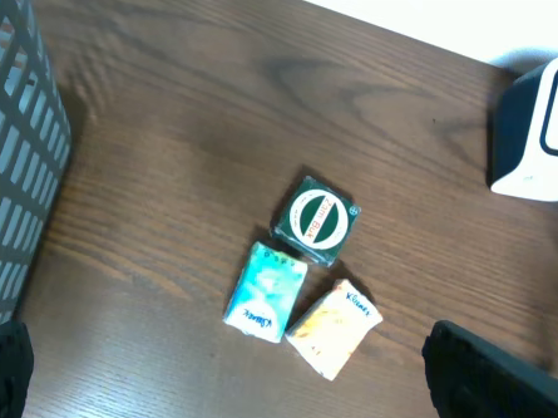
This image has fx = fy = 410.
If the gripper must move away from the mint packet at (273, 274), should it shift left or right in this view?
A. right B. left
B. left
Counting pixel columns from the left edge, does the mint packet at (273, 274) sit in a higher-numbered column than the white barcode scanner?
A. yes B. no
B. no
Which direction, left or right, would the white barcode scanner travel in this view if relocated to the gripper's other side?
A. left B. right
A. left
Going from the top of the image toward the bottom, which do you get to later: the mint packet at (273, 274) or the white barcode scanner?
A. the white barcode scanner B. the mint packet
B. the mint packet
